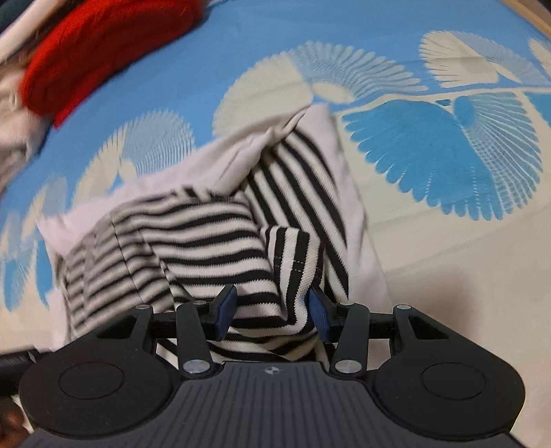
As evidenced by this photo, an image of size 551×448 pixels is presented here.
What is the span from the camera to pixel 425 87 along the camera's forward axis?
24.2 cm

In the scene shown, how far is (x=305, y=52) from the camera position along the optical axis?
31.5 cm

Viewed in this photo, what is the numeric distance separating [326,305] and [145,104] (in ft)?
1.528

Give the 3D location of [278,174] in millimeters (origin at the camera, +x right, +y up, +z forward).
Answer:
(3, 53, 230)

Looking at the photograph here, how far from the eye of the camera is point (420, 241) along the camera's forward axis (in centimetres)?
19.5

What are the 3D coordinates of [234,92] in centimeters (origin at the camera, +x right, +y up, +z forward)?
(-5.7, 19.6, 32.1)

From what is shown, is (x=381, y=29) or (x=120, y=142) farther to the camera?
(x=120, y=142)

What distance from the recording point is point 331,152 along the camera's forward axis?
0.234 meters

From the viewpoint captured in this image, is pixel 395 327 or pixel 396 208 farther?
pixel 396 208

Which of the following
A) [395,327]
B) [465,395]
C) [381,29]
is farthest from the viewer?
[381,29]

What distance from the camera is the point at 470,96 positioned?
8.71 inches

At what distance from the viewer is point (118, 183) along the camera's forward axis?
0.329m

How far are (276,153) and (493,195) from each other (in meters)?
0.222

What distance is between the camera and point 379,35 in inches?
11.54

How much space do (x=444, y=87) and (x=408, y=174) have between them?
156mm

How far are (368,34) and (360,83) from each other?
0.458 ft

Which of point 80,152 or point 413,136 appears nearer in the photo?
point 413,136

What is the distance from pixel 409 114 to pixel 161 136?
33.2 centimetres

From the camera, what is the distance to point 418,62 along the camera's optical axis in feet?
0.843

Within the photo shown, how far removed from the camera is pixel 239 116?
300 millimetres

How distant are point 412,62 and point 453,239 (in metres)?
0.253

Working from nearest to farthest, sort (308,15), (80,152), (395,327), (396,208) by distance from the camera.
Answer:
(395,327)
(396,208)
(308,15)
(80,152)

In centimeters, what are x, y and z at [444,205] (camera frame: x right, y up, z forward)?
(15.4, 2.5, 19.7)
